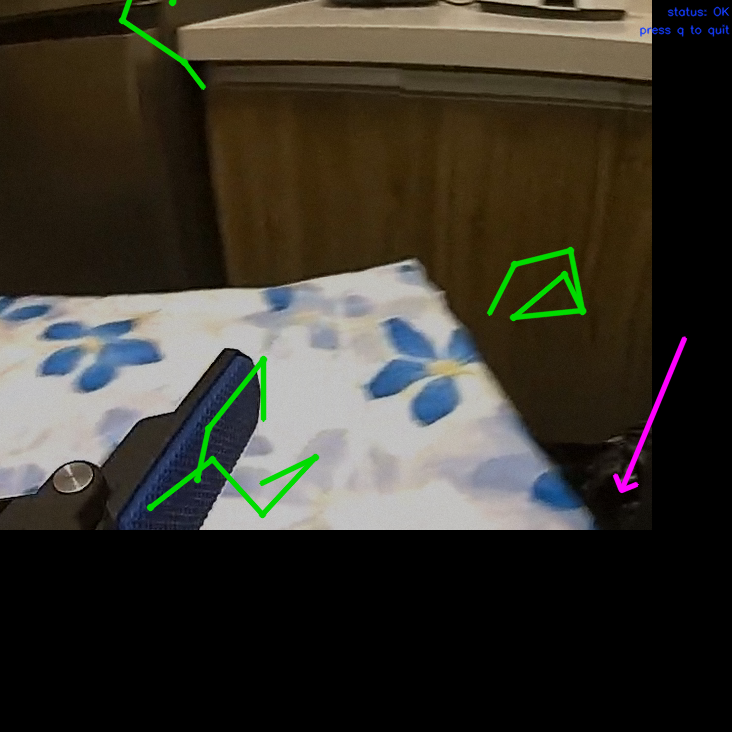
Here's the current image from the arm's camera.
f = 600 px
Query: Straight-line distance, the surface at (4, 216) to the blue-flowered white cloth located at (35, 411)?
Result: 81.6cm
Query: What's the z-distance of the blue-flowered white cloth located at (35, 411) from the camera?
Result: 33.6cm
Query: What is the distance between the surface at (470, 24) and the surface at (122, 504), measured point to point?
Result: 77.7cm
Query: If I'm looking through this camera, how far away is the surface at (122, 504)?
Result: 7.8cm
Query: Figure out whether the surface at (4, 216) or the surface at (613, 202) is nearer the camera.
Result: the surface at (613, 202)
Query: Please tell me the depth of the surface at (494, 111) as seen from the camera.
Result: 73.4cm
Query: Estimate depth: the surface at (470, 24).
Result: 73.5cm
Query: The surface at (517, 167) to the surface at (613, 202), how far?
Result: 14.1cm
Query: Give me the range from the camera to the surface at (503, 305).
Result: 86.5cm
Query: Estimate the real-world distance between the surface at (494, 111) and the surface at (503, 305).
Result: 29.7cm
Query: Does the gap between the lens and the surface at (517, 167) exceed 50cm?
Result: yes
